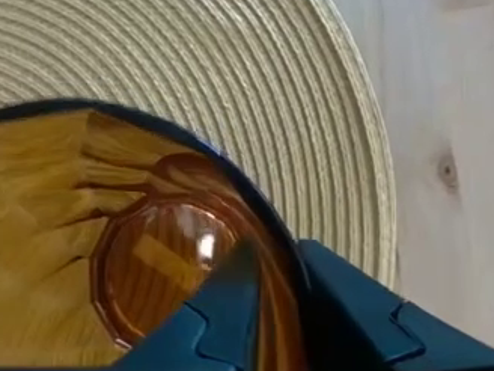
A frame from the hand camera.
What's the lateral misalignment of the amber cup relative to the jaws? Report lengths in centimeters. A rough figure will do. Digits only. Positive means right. -7
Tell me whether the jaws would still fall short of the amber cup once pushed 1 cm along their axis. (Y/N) Y.
